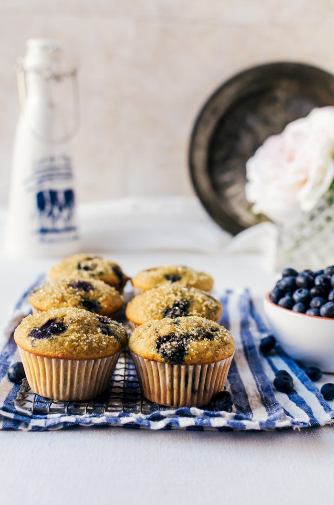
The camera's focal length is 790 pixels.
What's the camera depth reading for the white milk bottle (cm)?

around 86.7 centimeters

The paper muffin liner near x=181, y=381 is how far from the camera (cm)?

around 52.8 centimeters

Kindly provide the distance between the paper muffin liner near x=181, y=381 and the surface at x=214, y=140. Report lengths in cm.

around 52.1 centimeters

In this photo, does the surface at x=107, y=355 lie less than 30 centimeters from the point the shot was taken from? Yes or no?

no

Which object lies further away from the lens, the surface at x=214, y=140 or the blueberry muffin near x=69, y=352?

the surface at x=214, y=140

Report the point-to-point distance between the blueberry muffin near x=69, y=352 and the white milk bottle near x=43, y=155. Report lengths in cm.

around 38.5 centimeters

Give me the range from the camera to the surface at x=174, y=341. Report lengths in cm.

around 53.8 centimeters

